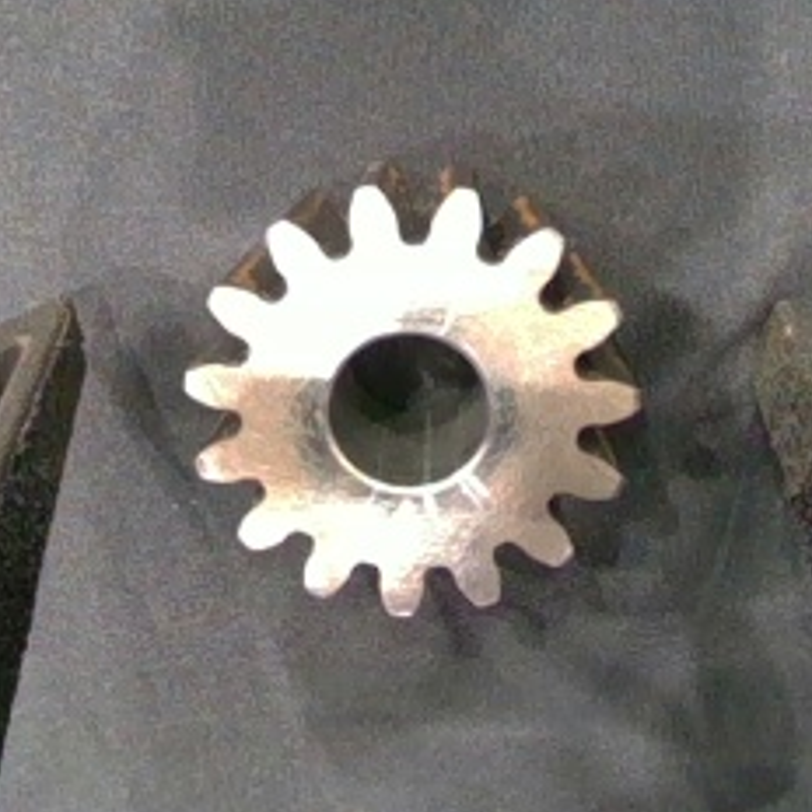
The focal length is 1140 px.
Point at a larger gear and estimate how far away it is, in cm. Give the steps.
Position in the image: (411, 397)
Endpoints: (386, 192), (435, 567)
Span in the image = sqrt((435 - 386)^2 + (567 - 192)^2) = 378 px
Real span: about 3.6 cm
Depth = focal length * real span / span in the image = 1140 * 3.6 / 378 = 10.9 cm
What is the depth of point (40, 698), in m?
0.140
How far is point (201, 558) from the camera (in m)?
0.132
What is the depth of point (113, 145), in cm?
11.8
